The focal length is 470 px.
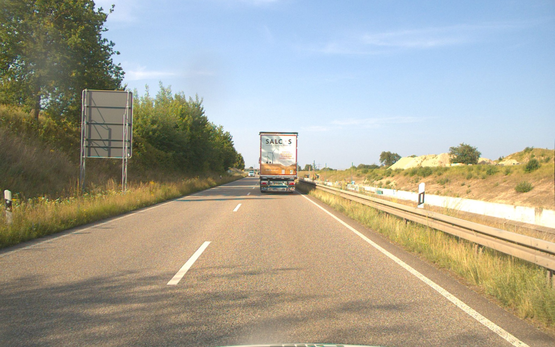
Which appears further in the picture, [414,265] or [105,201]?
[105,201]

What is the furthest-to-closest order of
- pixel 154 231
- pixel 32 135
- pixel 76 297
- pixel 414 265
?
pixel 32 135 > pixel 154 231 > pixel 414 265 > pixel 76 297

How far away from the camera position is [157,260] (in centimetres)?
808

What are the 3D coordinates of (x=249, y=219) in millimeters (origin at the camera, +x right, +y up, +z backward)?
(-1051, -1503, -15269)

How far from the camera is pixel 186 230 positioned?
12229 mm

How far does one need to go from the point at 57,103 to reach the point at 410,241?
94.6 ft

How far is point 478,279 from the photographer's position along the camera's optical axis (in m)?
6.29

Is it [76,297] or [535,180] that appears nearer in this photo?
[76,297]

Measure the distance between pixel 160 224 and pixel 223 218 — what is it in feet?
7.37

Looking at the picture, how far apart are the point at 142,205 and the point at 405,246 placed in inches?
529

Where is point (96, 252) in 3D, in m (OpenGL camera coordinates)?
(-3.54, -1.48, -8.90)

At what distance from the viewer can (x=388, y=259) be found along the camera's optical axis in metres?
8.37

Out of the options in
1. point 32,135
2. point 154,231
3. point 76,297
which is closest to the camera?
point 76,297

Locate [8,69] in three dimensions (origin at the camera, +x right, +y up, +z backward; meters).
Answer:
(-14.74, 5.18, -25.14)

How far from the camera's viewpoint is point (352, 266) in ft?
25.5

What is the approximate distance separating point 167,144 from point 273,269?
1709 inches

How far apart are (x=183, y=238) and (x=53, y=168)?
564 inches

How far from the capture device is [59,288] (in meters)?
6.11

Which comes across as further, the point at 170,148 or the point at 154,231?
the point at 170,148

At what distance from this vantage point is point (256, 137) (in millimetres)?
30854

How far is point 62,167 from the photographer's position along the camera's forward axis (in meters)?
23.2

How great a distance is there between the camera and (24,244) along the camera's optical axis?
9.93m

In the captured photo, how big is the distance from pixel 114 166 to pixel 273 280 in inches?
1105
